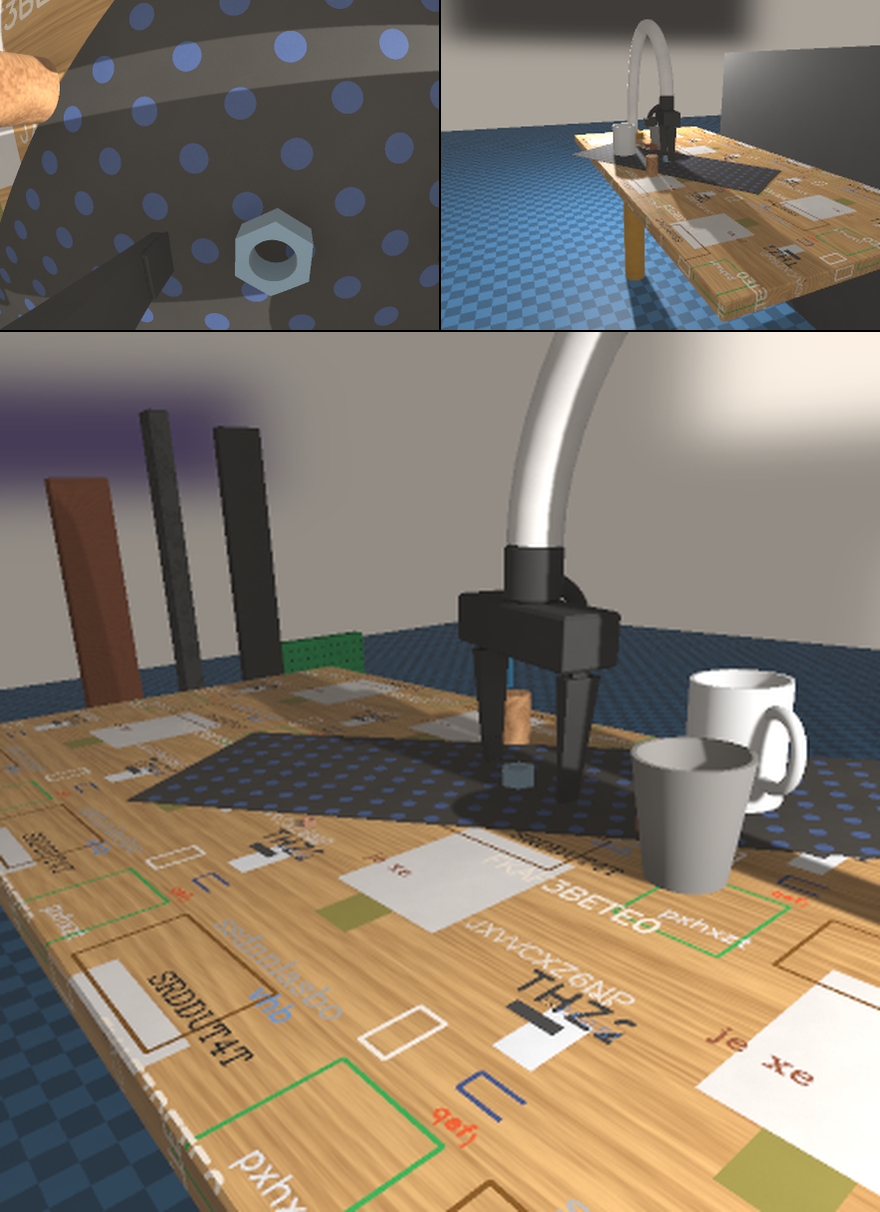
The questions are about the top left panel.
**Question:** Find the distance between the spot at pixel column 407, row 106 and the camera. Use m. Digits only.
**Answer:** 0.089

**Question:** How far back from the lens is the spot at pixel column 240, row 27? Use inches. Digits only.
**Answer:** 3.8

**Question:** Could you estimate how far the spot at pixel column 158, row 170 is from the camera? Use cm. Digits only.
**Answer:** 11.5

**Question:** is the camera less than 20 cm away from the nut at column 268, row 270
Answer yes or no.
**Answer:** Yes

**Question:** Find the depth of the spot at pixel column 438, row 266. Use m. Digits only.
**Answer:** 0.096

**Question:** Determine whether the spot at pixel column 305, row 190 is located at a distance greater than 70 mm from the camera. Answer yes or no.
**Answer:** Yes

